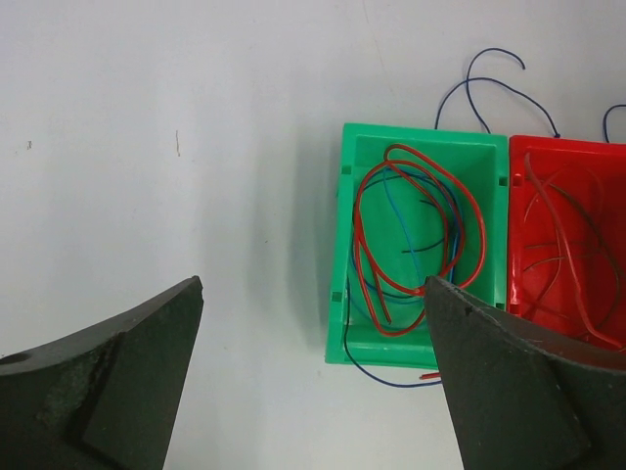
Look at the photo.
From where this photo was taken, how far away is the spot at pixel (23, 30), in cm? 36.6 cm
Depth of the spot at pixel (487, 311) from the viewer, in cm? 10.4 cm
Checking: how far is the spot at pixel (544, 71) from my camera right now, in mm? 361 mm
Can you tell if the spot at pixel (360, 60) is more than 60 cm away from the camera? No
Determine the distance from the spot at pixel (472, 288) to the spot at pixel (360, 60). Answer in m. 0.233 m
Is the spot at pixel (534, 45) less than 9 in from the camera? No
